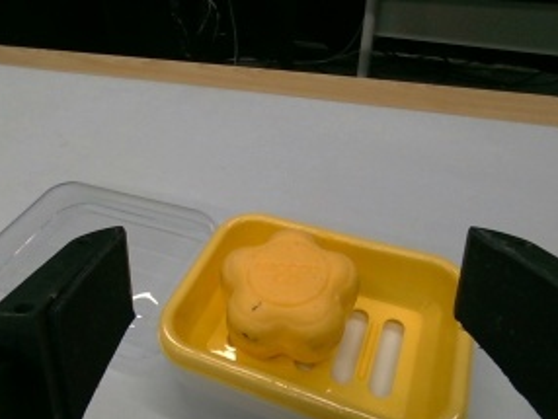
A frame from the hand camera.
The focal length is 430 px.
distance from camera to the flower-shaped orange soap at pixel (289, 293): 181 millimetres
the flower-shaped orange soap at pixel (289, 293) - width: 58 millimetres
